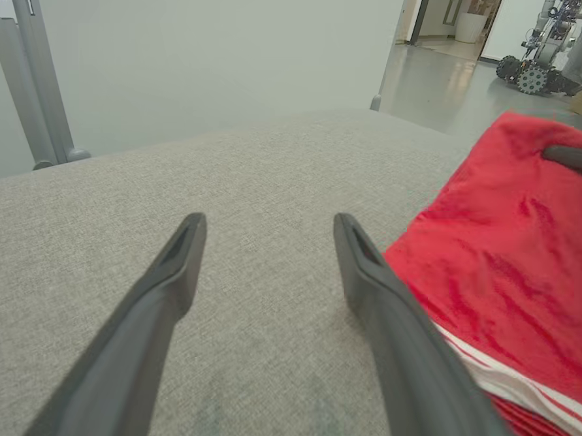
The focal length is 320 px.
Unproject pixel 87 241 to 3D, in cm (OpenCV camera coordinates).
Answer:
(-12.8, 1.6, 19.3)

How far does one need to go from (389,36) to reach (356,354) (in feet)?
3.281

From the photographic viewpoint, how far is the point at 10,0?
0.376 meters

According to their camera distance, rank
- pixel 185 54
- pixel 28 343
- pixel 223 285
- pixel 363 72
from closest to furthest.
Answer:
pixel 28 343 → pixel 223 285 → pixel 185 54 → pixel 363 72

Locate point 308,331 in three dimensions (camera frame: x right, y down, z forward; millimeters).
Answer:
(9, 60, 174)

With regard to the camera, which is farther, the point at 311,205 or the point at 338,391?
the point at 311,205

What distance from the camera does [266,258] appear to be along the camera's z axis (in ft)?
0.686

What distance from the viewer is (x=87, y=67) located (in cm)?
49.1

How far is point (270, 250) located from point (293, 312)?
49 mm

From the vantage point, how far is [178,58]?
585 millimetres

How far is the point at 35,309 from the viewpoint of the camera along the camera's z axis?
0.494 ft

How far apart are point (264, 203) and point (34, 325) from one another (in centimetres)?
16.6

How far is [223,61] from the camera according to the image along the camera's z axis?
64.7cm

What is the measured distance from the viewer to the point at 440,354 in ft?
0.223

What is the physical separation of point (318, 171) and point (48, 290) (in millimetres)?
237

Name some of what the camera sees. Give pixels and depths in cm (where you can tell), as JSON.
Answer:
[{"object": "small wheeled machine", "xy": [547, 33], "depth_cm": 279.8}, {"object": "garment", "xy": [528, 268]}]

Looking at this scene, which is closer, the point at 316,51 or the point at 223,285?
the point at 223,285

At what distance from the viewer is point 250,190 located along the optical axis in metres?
0.271
